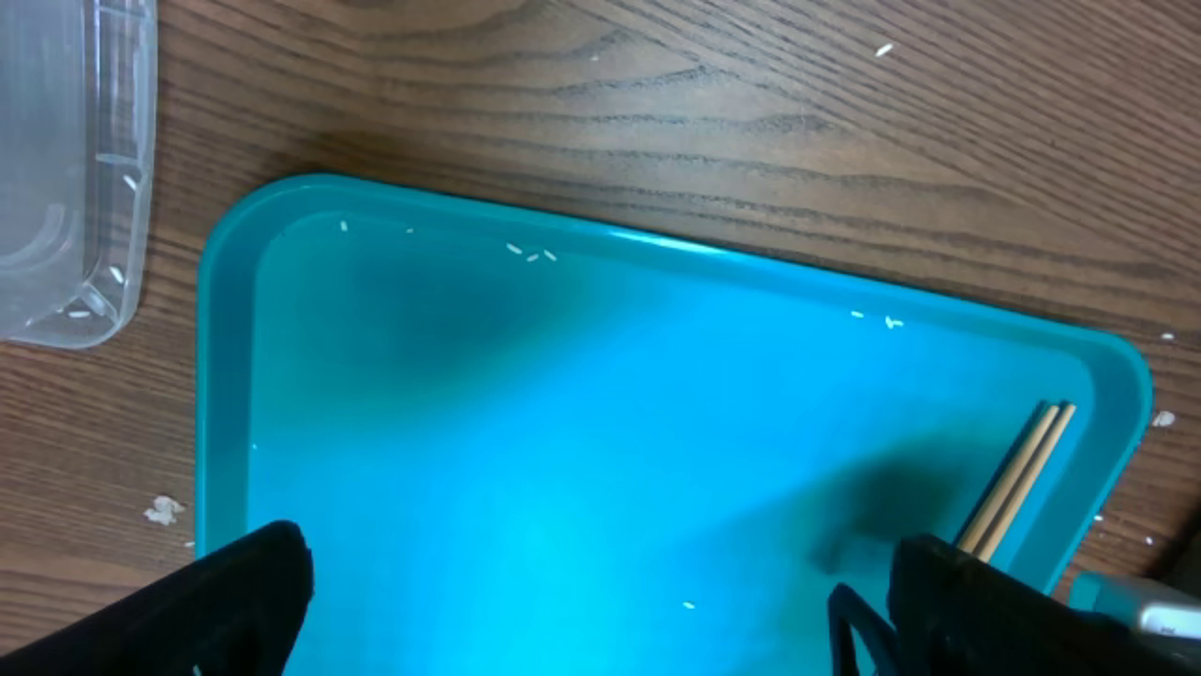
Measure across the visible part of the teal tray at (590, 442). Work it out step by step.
True size ≈ 41.7 cm
Edge pixels: (198, 422), (1140, 436)
Apparent size = √((1140 − 198)² + (436 − 422)²) = 942 px
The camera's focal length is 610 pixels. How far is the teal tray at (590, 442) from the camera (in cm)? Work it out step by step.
Distance = focal length × true size / apparent size = 610 × 41.7 / 942 = 27.0 cm
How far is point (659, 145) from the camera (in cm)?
23.1
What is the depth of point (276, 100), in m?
0.213
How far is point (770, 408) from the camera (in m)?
0.275
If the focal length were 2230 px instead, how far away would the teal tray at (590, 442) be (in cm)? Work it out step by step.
Distance = focal length × true size / apparent size = 2230 × 41.7 / 942 = 98.7 cm
